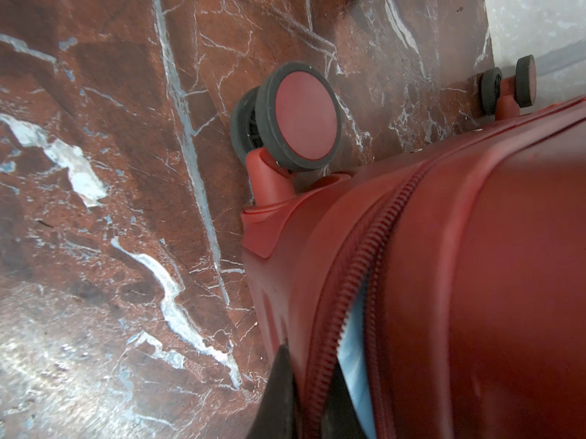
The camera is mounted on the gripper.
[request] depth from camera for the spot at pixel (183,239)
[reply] Around 15.7 centimetres.
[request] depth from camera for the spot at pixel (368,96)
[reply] Around 22.0 centimetres.
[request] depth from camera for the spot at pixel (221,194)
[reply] Around 16.6 centimetres.
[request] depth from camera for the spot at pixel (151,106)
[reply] Around 14.4 centimetres.
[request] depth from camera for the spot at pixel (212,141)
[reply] Around 16.1 centimetres.
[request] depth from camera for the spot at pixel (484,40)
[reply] Around 31.0 centimetres.
